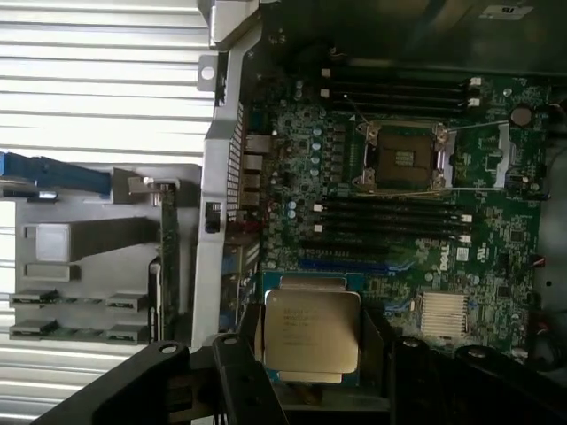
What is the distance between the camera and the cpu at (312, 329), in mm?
136 mm.
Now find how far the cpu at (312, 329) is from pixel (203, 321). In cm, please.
11.0 cm.
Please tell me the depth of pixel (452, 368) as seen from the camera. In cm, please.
9.6 cm.
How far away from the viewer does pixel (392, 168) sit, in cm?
36.2 cm.
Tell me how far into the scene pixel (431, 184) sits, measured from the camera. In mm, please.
359 mm.
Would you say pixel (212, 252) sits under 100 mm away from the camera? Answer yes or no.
No.
